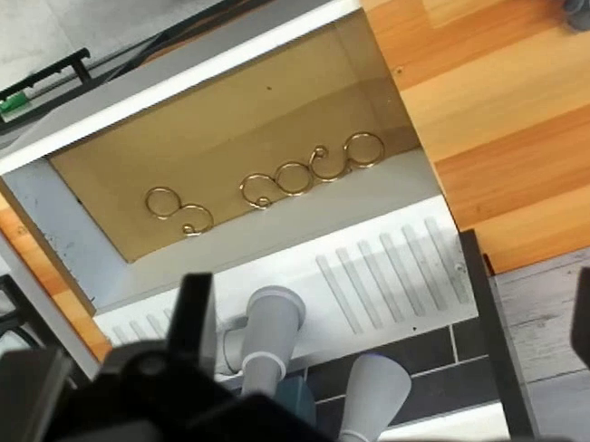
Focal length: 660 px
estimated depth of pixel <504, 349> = 0.382 metres
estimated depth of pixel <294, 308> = 0.547 metres
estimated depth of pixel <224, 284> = 0.560 metres
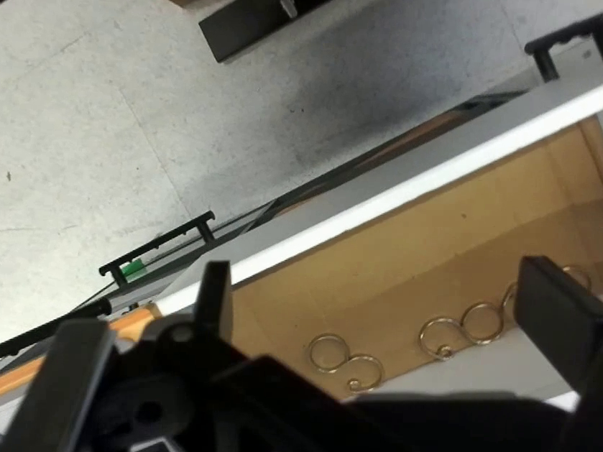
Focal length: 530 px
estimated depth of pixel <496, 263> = 0.418 metres
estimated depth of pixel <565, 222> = 0.403 metres
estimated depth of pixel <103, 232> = 0.985 metres
